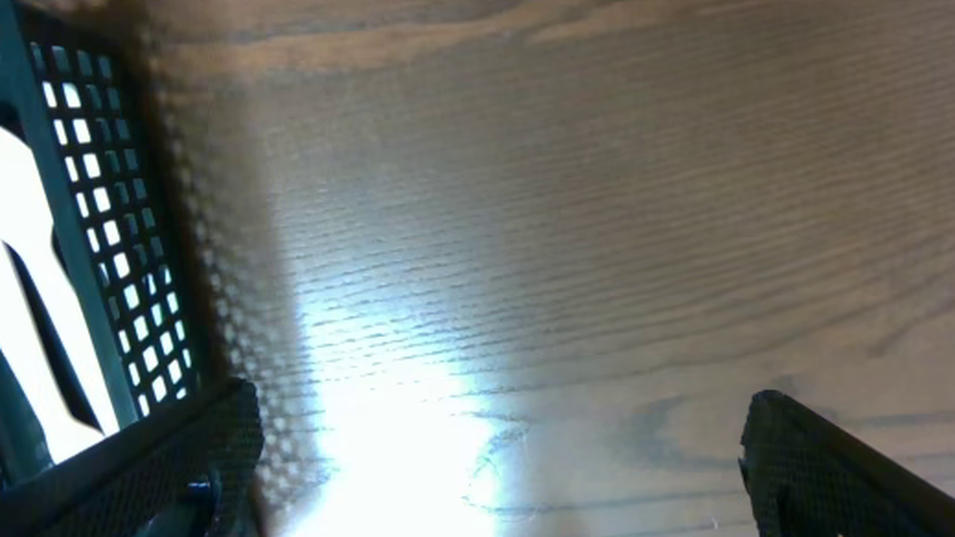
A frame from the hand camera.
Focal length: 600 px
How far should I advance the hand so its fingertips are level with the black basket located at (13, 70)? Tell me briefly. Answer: Estimated 10.2 cm.
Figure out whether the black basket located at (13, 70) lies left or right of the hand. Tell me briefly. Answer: That's left.
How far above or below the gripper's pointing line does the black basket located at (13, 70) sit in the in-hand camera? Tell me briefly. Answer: About 3.7 cm up.
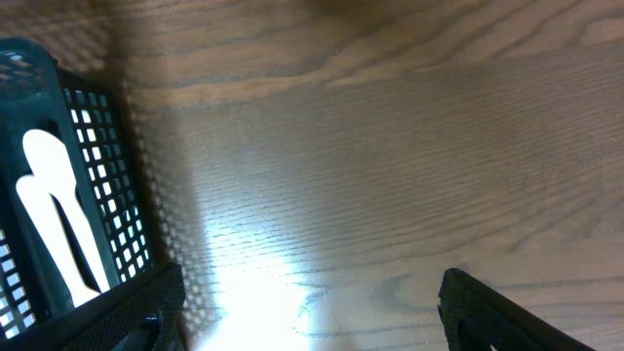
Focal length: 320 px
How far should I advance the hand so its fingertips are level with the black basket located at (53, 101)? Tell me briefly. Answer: Estimated 10.2 cm.
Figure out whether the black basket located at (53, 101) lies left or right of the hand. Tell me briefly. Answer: That's left.
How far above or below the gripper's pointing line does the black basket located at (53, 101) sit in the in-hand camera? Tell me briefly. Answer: About 3.5 cm up.
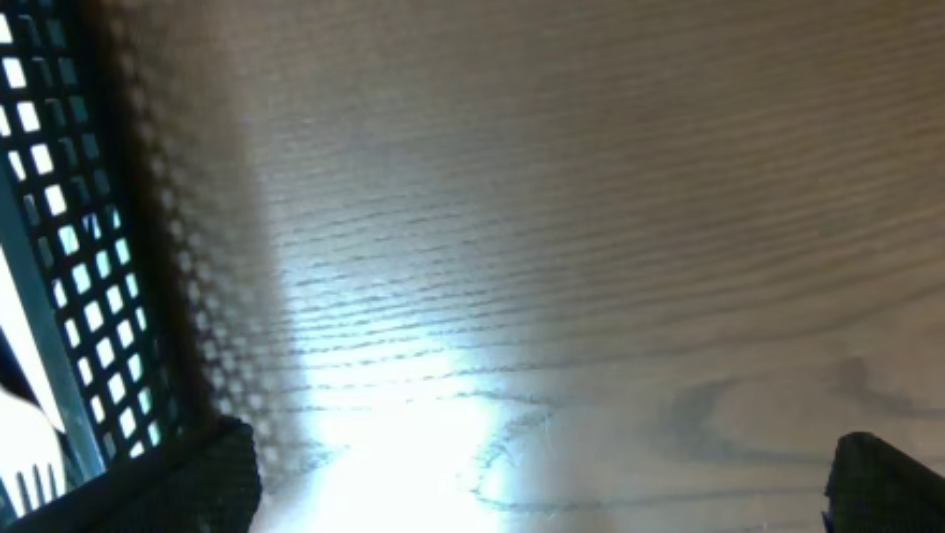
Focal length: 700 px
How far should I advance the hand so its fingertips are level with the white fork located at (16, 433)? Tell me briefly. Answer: Estimated 13.0 cm.
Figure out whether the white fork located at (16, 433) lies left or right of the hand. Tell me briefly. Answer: That's left.
